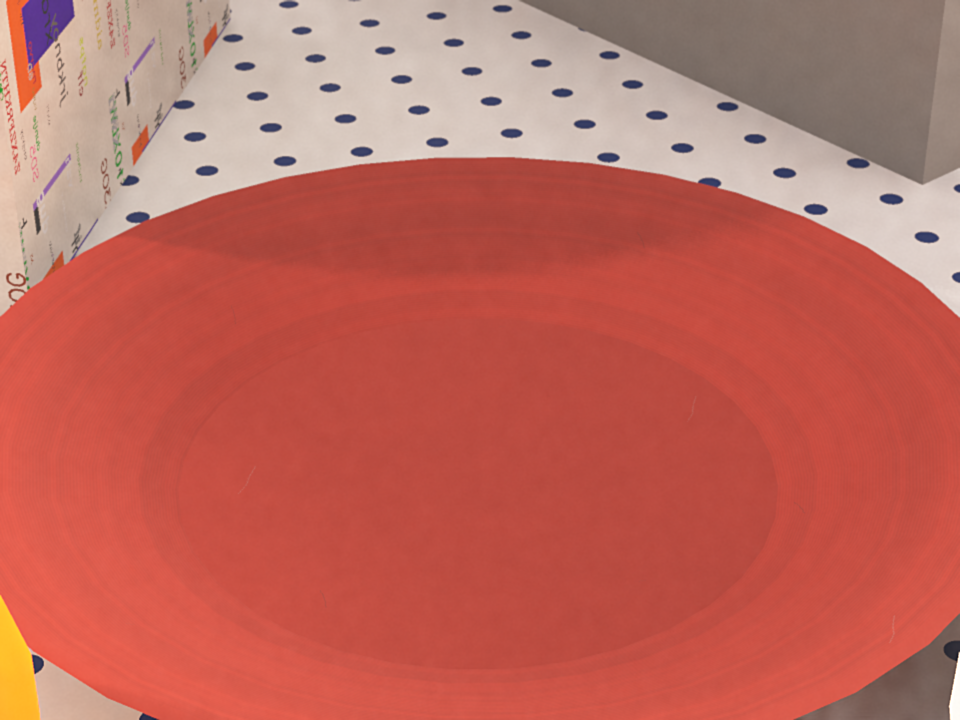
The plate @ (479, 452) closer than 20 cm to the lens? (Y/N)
N.
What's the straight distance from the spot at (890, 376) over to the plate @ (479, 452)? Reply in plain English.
Measured in 3D, the distance from the spot at (890, 376) to the plate @ (479, 452) is 7.5 cm.
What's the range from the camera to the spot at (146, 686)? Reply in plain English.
From the lens, the spot at (146, 686) is about 30.1 cm away.
